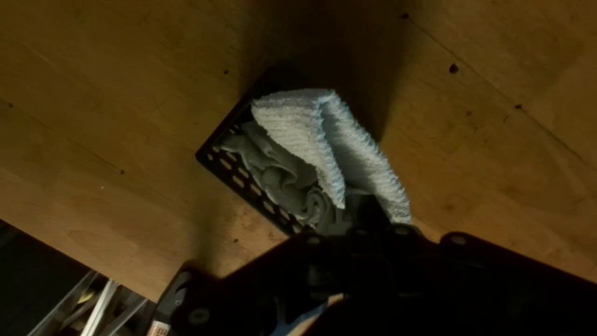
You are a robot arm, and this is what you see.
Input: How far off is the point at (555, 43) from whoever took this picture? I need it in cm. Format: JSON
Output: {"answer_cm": 31.7}
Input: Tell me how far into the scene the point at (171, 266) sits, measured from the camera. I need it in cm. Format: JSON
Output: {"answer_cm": 43.7}
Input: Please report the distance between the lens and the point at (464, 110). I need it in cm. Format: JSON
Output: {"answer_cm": 34.4}
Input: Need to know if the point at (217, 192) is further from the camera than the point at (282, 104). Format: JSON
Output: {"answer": true}
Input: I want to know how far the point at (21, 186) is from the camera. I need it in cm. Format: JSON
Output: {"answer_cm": 41.0}
